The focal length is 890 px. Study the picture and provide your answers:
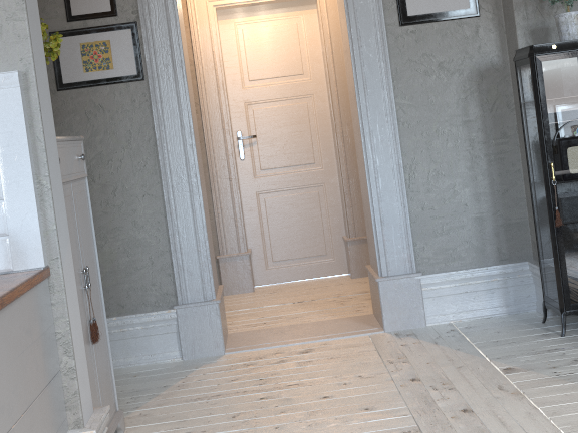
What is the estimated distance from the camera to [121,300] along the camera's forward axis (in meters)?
5.04

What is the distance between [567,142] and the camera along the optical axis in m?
4.41

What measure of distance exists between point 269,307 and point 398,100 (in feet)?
6.27

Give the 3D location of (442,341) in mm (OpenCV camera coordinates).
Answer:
(801, 650, 4708)

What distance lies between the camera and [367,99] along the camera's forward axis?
495cm

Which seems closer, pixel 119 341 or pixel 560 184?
pixel 560 184

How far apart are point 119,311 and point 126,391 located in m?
0.61

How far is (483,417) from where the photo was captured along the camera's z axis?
11.5 feet

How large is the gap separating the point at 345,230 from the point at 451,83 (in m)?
2.22

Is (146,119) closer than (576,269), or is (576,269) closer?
(576,269)

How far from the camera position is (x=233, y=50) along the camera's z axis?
687 cm

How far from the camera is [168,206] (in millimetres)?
4970

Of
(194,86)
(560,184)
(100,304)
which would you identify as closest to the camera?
(100,304)

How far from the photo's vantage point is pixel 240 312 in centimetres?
614

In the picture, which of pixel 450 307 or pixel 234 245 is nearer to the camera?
pixel 450 307

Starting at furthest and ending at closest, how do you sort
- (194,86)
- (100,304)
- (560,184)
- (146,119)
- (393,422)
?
(194,86) > (146,119) > (560,184) > (100,304) > (393,422)

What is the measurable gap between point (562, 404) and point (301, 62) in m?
4.00

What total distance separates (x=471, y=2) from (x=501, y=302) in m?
1.71

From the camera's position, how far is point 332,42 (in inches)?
264

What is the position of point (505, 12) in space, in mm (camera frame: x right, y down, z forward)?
(1213, -1144, 4913)

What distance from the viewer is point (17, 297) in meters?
2.62

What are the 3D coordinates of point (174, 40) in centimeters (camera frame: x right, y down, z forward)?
(-64, -98, 489)

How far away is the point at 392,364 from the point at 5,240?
213 cm
